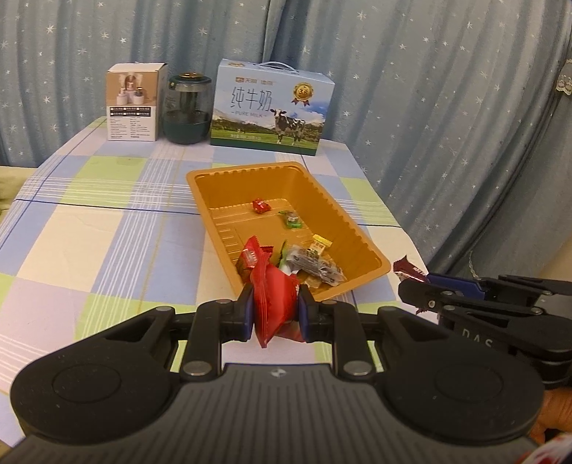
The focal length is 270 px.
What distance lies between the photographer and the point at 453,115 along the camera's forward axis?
0.88 metres

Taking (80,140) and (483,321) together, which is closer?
(483,321)

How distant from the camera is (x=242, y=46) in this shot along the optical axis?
23.52 inches

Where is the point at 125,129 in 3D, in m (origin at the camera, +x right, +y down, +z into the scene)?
(-0.394, -0.249, 0.555)

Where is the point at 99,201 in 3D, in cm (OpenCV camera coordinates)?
(-33.2, -5.1, 40.5)

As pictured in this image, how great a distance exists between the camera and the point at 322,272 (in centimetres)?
37.5

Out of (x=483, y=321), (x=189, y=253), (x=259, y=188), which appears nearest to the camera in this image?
(x=483, y=321)

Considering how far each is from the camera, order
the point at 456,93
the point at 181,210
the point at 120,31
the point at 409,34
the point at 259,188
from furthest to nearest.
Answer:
the point at 456,93, the point at 409,34, the point at 120,31, the point at 259,188, the point at 181,210

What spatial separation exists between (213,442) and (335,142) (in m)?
0.85

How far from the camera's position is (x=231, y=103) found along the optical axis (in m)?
0.57

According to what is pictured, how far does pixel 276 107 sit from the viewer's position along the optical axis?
0.59m

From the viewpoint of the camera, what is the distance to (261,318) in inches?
4.73

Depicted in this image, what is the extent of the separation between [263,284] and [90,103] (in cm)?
96.1

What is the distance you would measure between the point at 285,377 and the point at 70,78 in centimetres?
104.1

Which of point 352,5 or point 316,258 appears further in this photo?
point 352,5

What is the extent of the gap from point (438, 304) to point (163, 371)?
6.66 inches

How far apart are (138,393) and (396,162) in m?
1.10

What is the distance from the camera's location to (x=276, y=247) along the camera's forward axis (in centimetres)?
42.5

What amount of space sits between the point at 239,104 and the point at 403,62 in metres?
0.56

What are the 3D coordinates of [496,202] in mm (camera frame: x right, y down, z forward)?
(1065, -139, 1078)

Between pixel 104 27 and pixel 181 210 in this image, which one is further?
pixel 104 27

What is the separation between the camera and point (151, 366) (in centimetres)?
5.7

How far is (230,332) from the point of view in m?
0.09
